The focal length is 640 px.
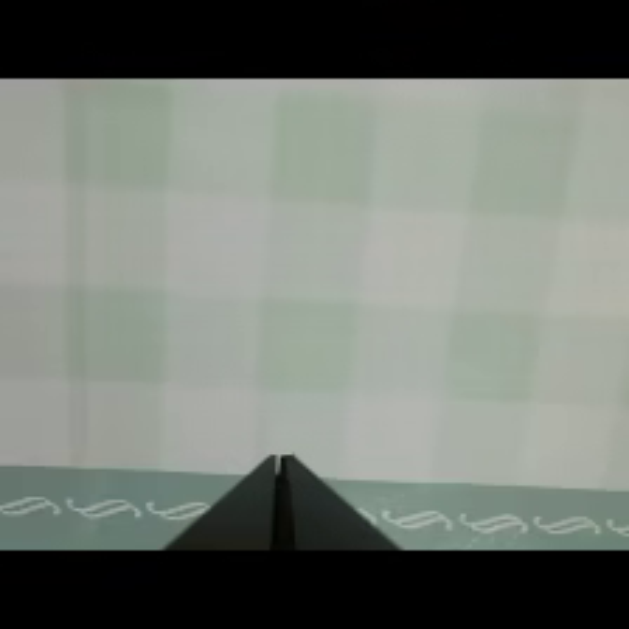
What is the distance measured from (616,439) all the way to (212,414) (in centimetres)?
19.1

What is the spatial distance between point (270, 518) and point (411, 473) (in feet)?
0.523

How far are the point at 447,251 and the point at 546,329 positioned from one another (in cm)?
5.9

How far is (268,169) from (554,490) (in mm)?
203

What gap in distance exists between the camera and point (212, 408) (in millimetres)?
291

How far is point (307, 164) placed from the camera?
0.876ft

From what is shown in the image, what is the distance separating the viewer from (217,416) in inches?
11.50

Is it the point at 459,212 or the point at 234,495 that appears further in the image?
the point at 459,212

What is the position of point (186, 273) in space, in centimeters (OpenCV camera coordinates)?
(-3.7, -3.2, 27.6)

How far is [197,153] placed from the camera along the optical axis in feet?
0.865

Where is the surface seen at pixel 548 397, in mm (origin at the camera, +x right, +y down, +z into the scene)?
(128, 22, 299)

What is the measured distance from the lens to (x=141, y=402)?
28.8cm

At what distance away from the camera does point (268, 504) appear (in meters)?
0.158

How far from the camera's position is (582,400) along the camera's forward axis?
0.300m

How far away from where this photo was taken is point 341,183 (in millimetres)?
270

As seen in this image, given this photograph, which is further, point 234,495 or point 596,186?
point 596,186

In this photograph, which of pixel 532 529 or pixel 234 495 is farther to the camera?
pixel 532 529

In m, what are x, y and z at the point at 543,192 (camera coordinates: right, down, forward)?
(0.115, -0.067, 0.275)

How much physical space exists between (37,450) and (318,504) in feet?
0.587

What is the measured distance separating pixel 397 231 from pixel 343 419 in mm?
88

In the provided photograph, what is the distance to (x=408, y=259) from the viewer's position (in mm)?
279
